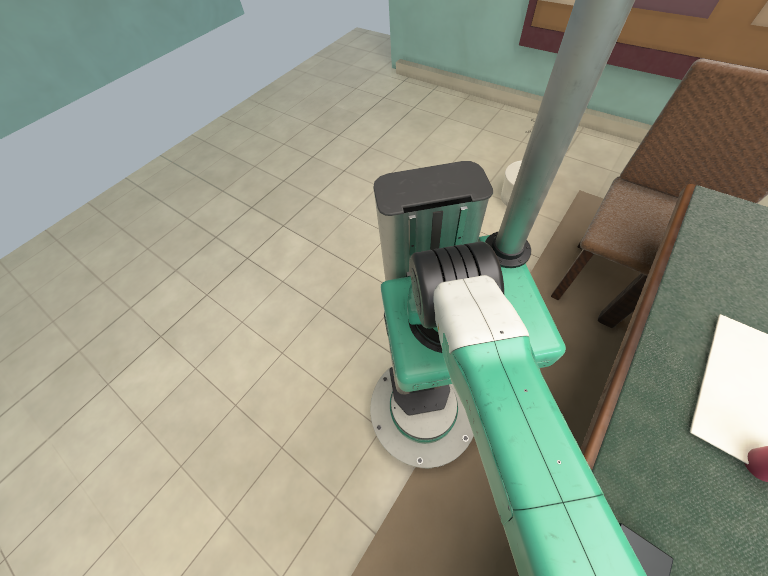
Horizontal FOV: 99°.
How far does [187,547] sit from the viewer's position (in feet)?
4.30

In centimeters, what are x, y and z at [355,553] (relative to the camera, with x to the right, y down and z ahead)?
(-10.9, 101.9, 126.4)

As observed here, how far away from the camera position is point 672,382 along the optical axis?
0.79 meters

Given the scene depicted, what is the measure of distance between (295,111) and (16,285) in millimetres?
2346

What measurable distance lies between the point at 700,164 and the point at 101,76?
16.266 ft

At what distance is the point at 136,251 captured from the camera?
2175 millimetres

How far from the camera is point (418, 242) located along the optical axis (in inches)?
22.47

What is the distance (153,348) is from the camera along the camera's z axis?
178.9 centimetres

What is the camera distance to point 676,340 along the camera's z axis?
84.3 cm

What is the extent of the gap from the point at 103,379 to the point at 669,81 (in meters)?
3.76

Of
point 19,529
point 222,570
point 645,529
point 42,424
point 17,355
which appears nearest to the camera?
point 645,529

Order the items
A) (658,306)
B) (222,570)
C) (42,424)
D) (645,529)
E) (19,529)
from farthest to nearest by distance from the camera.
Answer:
1. (42,424)
2. (19,529)
3. (222,570)
4. (658,306)
5. (645,529)

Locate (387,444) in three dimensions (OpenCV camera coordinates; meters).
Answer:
(0.015, 0.672, 1.414)

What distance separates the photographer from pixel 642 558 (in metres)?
0.59

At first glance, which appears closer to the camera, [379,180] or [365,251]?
[379,180]

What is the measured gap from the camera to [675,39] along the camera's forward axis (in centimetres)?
191.5

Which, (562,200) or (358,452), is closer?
(358,452)

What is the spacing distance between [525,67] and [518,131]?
0.48 metres

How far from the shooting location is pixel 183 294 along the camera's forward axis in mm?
1964

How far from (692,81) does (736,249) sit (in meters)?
0.64

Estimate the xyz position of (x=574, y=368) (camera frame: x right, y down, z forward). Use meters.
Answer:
(0.902, 0.381, 1.559)

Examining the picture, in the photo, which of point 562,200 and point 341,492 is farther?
point 562,200

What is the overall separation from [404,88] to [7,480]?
3.61 m
